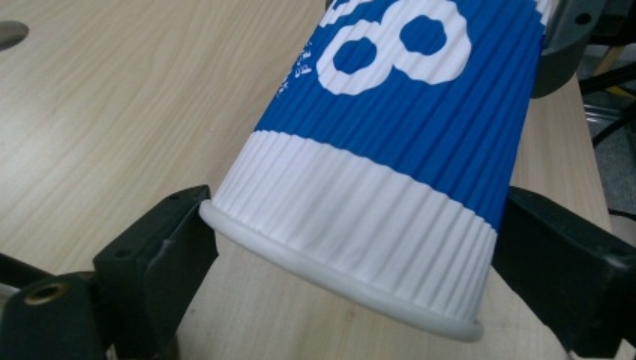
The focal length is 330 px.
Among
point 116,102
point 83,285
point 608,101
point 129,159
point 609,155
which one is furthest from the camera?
point 608,101

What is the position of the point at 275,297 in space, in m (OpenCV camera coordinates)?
(-0.024, 0.065, 0.180)

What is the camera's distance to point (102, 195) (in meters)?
0.213

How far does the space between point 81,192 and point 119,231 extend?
1.72 inches

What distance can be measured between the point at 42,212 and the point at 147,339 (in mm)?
198

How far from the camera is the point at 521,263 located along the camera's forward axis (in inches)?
3.28

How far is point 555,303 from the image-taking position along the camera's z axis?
0.074m

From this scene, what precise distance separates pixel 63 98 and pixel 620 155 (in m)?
1.570

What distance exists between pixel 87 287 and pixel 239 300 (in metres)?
0.128

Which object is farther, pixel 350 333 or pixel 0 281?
pixel 350 333

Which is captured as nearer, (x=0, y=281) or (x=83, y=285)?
(x=83, y=285)

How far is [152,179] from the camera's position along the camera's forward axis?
220mm

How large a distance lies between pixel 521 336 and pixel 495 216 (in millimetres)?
143

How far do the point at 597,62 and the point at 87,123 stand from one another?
1847mm

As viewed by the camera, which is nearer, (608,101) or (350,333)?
(350,333)

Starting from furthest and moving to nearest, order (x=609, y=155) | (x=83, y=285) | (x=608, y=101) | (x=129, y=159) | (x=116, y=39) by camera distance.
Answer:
(x=608, y=101), (x=609, y=155), (x=116, y=39), (x=129, y=159), (x=83, y=285)

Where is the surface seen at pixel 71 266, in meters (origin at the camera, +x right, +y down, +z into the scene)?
(-0.143, 0.050, 0.187)

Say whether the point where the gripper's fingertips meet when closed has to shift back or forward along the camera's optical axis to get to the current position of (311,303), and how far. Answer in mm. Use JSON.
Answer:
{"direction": "forward", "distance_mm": 66}

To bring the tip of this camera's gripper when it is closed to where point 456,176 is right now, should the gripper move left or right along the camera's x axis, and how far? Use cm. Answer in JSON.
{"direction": "right", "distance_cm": 2.2}

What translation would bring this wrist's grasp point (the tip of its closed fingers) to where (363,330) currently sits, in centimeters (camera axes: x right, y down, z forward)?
(1.4, 7.2, 5.8)

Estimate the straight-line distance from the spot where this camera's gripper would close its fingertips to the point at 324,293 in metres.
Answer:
0.089

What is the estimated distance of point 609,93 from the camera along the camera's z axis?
1344 millimetres

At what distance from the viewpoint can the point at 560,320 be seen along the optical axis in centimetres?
7.3

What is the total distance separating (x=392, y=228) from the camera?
7.0cm

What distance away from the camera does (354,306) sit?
178 mm

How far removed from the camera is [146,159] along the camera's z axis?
0.229 m

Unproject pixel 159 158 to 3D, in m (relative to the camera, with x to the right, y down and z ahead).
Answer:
(-0.113, -0.016, 0.230)
